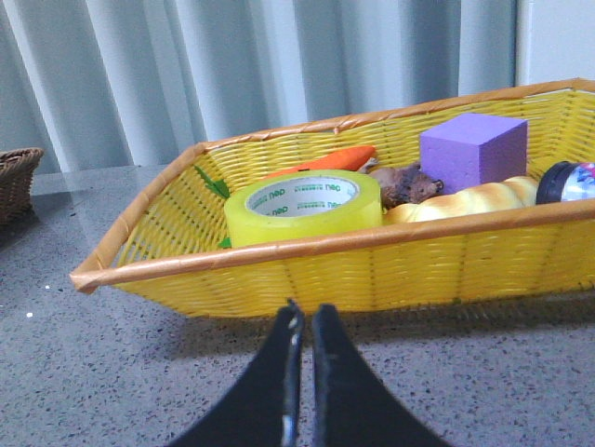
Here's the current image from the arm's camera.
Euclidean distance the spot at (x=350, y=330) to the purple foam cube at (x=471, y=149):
7 inches
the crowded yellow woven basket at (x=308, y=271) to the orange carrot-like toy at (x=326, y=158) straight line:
8 inches
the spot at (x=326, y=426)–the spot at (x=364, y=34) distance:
25 inches
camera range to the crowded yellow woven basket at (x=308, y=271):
9 inches
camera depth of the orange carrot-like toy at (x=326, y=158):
17 inches
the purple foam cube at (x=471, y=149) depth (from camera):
13 inches
